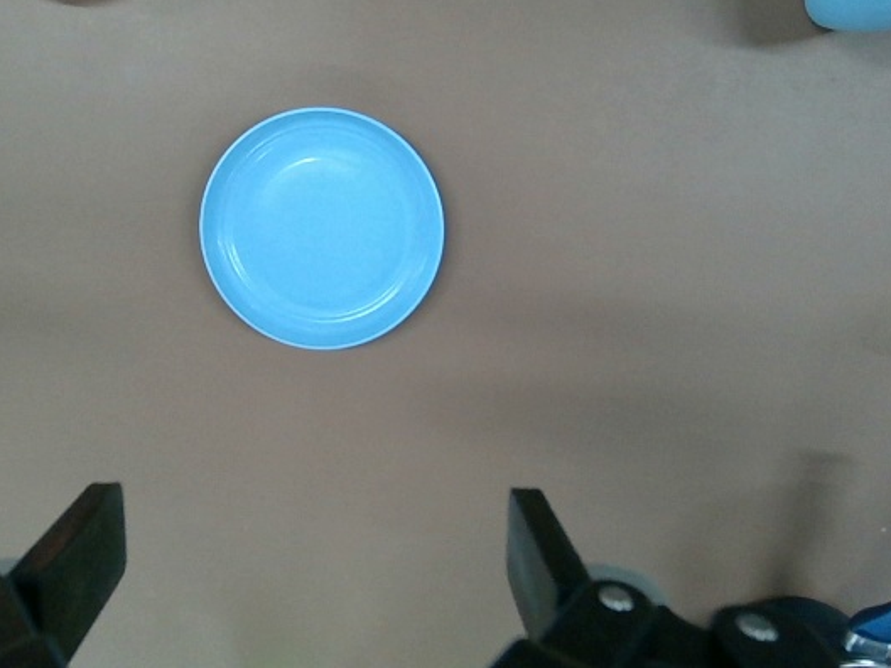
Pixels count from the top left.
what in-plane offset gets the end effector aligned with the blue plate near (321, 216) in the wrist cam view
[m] left 0.022 m, then up 0.056 m
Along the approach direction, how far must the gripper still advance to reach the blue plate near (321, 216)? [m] approximately 0.393 m
